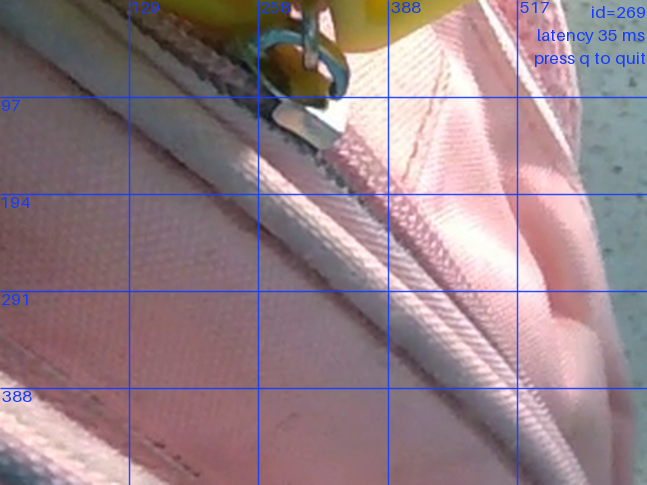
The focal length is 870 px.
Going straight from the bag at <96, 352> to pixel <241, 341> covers 14 millimetres.
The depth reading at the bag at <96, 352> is 85 millimetres.
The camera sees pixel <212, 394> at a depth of 90 millimetres.
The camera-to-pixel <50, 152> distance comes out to 79 millimetres.
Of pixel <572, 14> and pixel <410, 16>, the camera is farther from pixel <572, 14>.
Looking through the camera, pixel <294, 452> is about 95 millimetres away.
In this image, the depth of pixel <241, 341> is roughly 89 millimetres.
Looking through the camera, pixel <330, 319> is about 91 millimetres away.
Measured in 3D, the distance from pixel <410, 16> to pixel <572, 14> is 190 millimetres.
